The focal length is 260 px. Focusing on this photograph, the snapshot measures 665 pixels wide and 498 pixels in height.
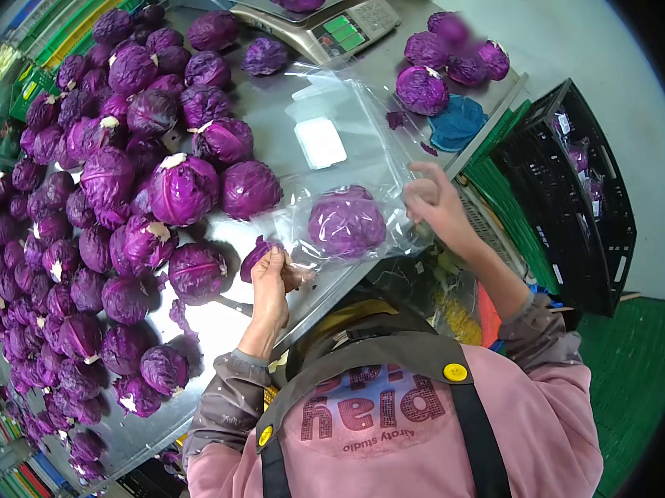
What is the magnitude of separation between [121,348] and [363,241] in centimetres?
49.2

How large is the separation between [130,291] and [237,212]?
10.64 inches

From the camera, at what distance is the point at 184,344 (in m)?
0.425

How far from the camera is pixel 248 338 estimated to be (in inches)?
12.40

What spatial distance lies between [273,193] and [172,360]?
1.173 feet

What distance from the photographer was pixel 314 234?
384 millimetres

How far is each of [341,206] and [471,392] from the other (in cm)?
28.5

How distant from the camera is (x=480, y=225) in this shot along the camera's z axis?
847mm

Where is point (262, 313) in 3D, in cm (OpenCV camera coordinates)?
(-9.2, 8.5, 32.1)

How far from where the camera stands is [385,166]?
0.481 meters

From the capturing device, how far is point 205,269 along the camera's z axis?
0.369 meters

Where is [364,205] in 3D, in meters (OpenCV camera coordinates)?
(0.045, -0.062, 0.359)

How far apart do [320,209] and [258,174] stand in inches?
4.29

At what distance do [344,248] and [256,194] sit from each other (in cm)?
15.5

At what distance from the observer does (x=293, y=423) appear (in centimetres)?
20.2

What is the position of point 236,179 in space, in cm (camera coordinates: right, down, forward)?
(-14.3, -10.7, 35.6)

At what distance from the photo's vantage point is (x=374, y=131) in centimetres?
48.0

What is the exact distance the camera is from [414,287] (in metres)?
1.280
